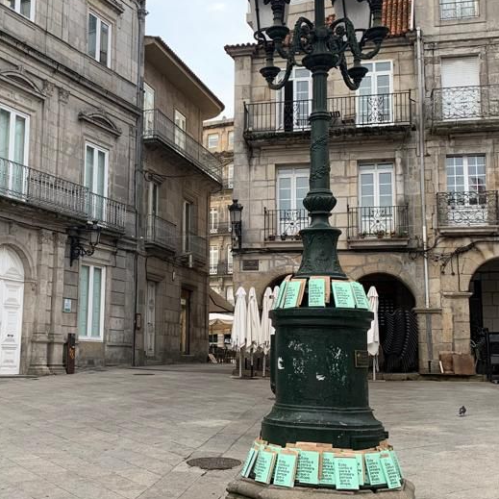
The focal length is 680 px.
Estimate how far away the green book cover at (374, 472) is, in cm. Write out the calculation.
Edges: (372, 452), (377, 487)
Real size: about 19.6 cm
Apparent size = sqrt((377 - 372)^2 + (487 - 452)^2) = 35 px
Distance = focal length * real size / apparent size = 680 * 19.6 / 35 = 380.8 cm
